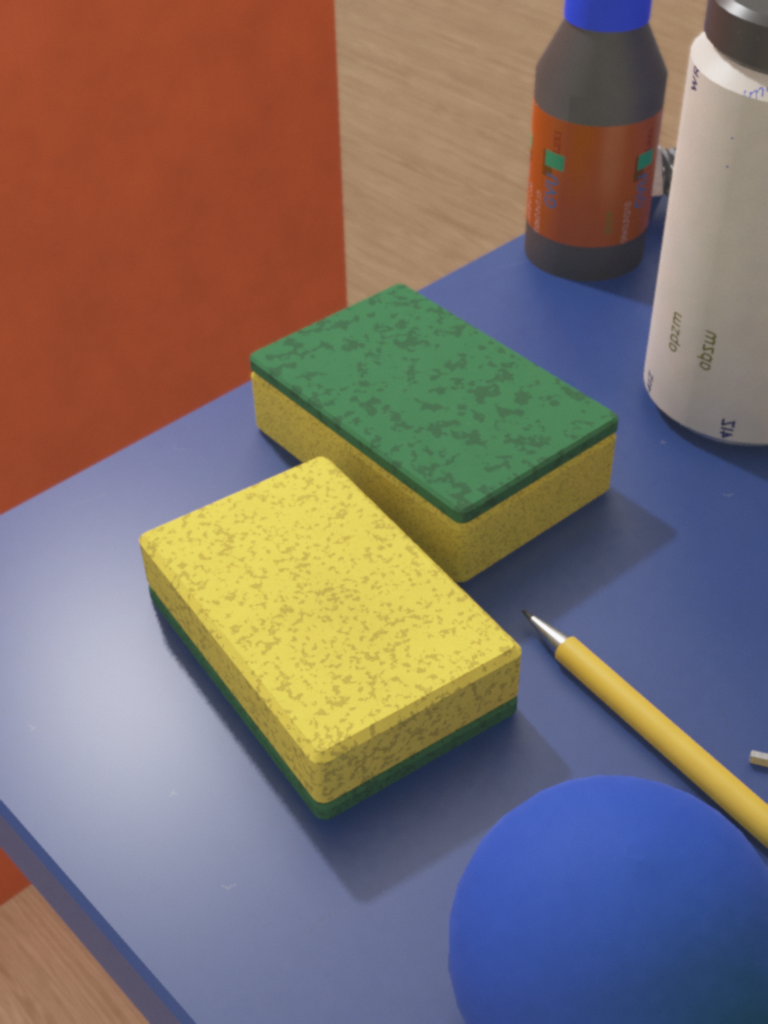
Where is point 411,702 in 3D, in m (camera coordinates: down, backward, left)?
(0.046, -0.310, -0.007)

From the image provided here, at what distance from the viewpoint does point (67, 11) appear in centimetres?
73.0

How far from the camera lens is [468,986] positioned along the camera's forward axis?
0.240 m

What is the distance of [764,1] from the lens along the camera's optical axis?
0.340 m

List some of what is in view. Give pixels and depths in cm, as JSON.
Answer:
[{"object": "sponge", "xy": [436, 425], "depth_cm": 38.3}]

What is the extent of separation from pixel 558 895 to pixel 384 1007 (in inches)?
2.82

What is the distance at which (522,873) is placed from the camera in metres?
0.236

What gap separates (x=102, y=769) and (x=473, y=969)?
0.128 metres

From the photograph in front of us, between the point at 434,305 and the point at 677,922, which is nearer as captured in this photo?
the point at 677,922

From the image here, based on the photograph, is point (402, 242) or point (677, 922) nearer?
point (677, 922)

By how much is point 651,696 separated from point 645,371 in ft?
0.443

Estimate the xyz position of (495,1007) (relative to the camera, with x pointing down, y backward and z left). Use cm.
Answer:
(9.0, -23.2, -2.0)

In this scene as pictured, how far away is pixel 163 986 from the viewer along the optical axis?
0.285 metres

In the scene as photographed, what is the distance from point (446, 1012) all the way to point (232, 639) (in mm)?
104

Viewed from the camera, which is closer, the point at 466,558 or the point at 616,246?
the point at 466,558

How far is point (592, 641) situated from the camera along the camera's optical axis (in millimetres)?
358

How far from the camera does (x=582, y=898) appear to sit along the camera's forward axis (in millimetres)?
227

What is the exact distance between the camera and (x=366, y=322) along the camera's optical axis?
42.4 cm
